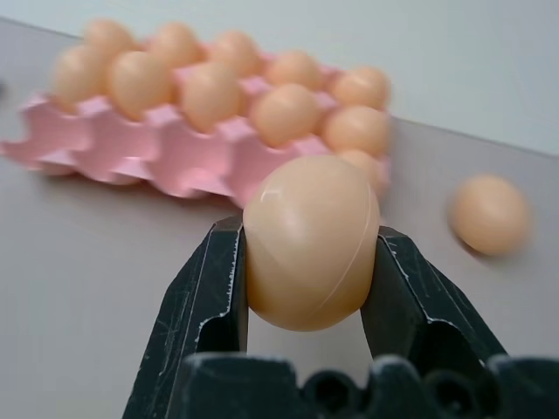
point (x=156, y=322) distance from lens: 61 millimeters
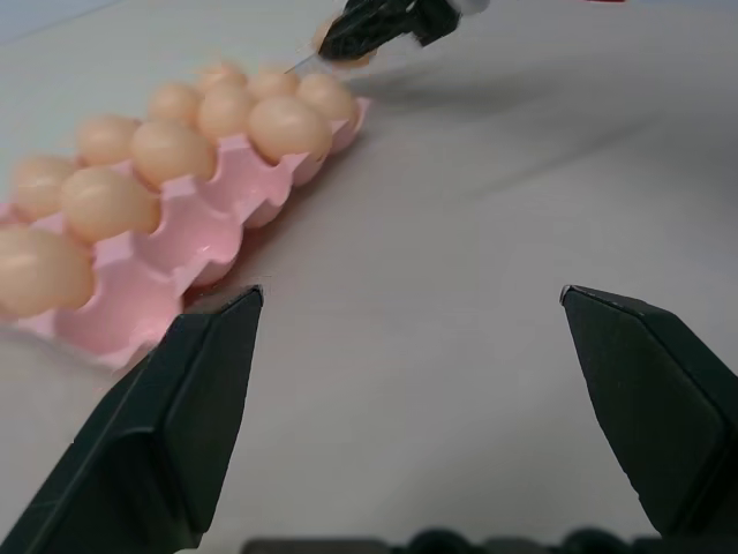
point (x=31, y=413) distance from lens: 187 millimeters
